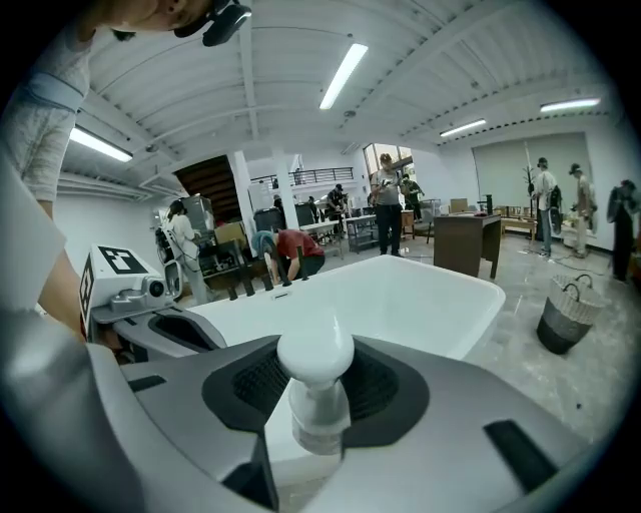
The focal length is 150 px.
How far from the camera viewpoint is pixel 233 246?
2349 millimetres

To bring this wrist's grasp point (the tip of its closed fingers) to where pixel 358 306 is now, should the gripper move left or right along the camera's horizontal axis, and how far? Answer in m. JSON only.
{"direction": "right", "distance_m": 0.251}

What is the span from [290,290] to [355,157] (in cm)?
634.3

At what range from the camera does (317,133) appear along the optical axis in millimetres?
2670

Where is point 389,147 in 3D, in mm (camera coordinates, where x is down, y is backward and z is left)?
(-4614, -5072, -2947)

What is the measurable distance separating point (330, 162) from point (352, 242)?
372.3cm

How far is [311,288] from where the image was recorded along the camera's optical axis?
2.586 feet

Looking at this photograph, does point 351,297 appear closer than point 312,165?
Yes

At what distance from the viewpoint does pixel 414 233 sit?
3583 millimetres

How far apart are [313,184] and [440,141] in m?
4.529

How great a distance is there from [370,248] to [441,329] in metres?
2.983

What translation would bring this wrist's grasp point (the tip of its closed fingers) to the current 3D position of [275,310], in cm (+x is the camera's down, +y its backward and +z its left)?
(20.6, -63.8, 20.7)

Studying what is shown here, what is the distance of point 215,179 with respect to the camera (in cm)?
301.4

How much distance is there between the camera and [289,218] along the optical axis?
111.49 inches

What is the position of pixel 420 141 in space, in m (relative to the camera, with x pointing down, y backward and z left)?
(-3.503, -3.311, -3.044)

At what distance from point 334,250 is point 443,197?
428.5cm

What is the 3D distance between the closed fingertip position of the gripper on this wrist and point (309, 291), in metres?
0.689

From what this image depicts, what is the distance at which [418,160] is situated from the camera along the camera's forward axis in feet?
14.338

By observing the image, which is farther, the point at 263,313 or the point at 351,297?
the point at 351,297

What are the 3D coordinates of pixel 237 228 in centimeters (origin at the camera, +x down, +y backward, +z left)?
(-58.9, -267.7, 152.1)

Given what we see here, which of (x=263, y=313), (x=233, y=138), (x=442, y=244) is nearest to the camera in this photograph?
(x=263, y=313)

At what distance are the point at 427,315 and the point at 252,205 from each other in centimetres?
420.2

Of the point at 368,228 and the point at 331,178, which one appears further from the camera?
the point at 331,178

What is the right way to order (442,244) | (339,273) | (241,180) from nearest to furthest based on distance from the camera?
(339,273) → (442,244) → (241,180)

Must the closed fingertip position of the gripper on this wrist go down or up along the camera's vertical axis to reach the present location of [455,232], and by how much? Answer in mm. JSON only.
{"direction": "up", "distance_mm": 284}

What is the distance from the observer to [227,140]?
7.164 feet

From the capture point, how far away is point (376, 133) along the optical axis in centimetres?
294.4
